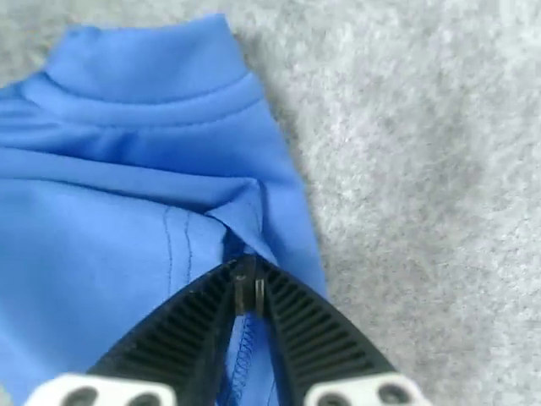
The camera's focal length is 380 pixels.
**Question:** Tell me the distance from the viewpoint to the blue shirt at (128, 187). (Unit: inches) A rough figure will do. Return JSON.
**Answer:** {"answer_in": 5}

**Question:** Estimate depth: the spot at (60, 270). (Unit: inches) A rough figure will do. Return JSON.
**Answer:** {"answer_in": 5}

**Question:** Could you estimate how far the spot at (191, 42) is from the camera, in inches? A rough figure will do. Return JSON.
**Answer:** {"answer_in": 4}

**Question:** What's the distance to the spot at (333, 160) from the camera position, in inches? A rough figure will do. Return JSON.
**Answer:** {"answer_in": 6}

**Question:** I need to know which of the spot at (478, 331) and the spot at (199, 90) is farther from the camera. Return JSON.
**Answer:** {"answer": "spot at (478, 331)"}

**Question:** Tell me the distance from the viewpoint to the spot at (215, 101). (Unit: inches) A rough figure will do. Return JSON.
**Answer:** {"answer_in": 5}

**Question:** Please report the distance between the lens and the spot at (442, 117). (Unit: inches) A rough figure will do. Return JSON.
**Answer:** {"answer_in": 6}

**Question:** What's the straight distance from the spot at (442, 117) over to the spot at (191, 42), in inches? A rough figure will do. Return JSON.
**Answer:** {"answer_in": 4}

